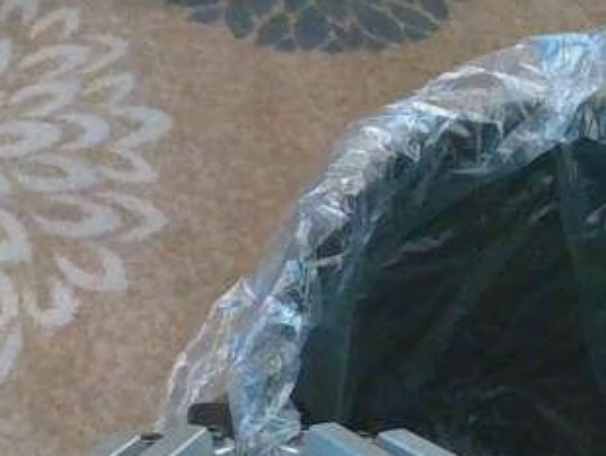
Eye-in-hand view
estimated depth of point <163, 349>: 50.4 cm.
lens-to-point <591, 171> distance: 22.4 cm.
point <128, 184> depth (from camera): 57.9 cm.
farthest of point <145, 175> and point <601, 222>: Point <145, 175>.
